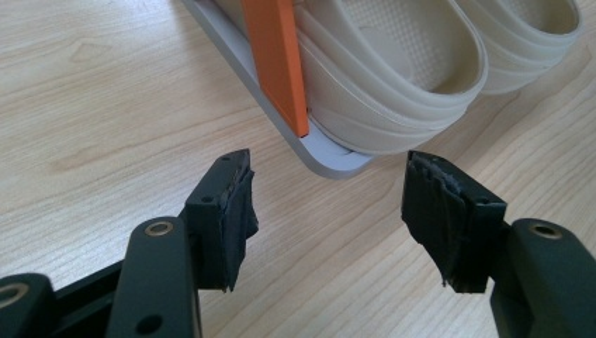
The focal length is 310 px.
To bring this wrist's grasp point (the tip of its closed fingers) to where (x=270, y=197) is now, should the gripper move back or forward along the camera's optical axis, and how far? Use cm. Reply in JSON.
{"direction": "forward", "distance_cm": 4.8}

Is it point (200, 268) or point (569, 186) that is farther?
point (569, 186)

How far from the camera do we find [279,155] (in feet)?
0.560

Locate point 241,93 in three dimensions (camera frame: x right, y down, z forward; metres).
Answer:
(-0.034, -0.045, 0.180)

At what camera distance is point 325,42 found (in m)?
0.138

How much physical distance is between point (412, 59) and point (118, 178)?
0.534 ft

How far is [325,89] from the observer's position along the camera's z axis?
148mm

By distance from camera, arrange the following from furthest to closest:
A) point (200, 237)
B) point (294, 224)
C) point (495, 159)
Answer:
1. point (495, 159)
2. point (294, 224)
3. point (200, 237)

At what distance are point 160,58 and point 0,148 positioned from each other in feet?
0.284

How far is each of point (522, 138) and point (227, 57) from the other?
0.220m

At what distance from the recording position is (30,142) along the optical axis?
0.141 m

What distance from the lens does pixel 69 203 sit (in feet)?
0.444

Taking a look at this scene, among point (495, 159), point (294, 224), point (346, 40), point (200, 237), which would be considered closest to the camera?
point (200, 237)

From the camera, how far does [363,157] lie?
17.0 cm

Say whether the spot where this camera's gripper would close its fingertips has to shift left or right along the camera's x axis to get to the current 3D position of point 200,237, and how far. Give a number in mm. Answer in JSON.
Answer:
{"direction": "left", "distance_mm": 33}

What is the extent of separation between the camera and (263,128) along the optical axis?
0.175 meters

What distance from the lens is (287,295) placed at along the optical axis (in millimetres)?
144

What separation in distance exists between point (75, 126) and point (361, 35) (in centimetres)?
14.3

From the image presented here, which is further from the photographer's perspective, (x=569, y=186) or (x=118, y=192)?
(x=569, y=186)

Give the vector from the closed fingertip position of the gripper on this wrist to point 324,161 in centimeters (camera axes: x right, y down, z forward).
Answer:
(0.4, -0.6, 5.2)

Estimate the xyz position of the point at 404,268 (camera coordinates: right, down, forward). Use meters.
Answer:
(0.057, 0.053, 0.164)

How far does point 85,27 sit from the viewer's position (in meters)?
0.171

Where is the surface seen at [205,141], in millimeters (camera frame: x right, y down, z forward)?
(-49, -15, 163)

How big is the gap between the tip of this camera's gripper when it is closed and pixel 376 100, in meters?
0.048

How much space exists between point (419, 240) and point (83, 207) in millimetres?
140

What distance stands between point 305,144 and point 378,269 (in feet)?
0.251

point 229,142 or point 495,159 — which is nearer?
point 229,142
